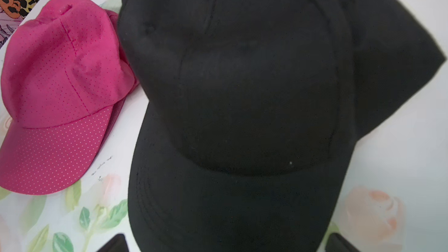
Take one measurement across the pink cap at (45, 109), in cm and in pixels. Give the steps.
Real size ~ 22.0 cm
Edges: (2, 186), (102, 9)
Size in the image = sqrt((102 - 2)**2 + (186 - 9)**2) = 203 px
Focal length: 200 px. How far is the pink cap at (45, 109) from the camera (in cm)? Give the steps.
Distance = focal length * real size / size in the image = 200 * 22.0 / 203 = 21.7 cm
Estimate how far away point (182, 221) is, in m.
0.16
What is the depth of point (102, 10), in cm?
23.3
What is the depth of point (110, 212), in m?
0.21
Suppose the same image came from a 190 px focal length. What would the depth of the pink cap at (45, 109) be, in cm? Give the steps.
Distance = focal length * real size / size in the image = 190 * 22.0 / 203 = 20.6 cm
